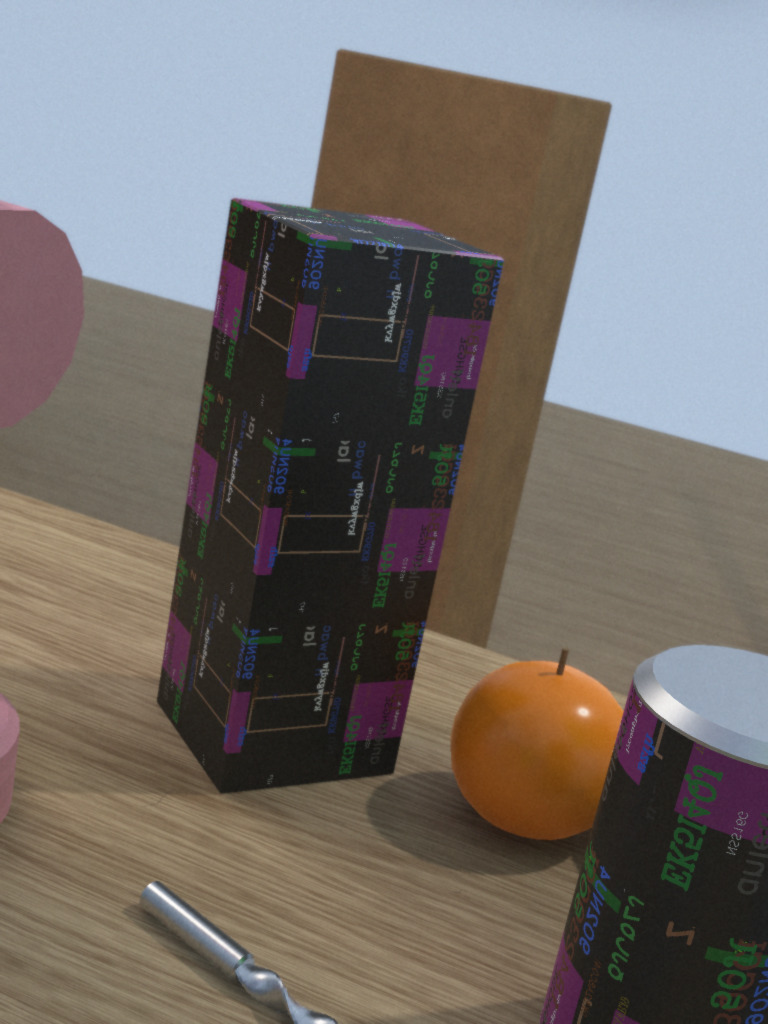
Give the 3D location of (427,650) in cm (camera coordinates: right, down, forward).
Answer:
(2.1, 6.6, 63.7)

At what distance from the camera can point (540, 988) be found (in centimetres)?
41.3

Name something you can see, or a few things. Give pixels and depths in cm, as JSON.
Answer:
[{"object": "box", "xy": [320, 490], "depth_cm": 45.5}]

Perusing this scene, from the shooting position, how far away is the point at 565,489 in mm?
4014

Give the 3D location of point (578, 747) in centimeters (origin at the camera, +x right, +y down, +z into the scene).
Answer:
(6.8, 8.2, 46.5)

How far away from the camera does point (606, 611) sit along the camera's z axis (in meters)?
3.112

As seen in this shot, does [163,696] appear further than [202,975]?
Yes

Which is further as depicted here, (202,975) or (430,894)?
(430,894)

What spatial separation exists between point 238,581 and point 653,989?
7.84 inches

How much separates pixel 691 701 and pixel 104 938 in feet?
0.619

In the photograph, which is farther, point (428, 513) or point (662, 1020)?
point (428, 513)

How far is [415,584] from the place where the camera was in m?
0.490

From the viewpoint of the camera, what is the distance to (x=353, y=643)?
486 mm

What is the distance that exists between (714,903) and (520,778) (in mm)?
136

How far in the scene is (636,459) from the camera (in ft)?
14.831

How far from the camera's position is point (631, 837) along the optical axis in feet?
1.131

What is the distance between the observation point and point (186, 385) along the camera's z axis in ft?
14.210

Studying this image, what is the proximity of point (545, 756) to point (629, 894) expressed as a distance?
4.65 inches
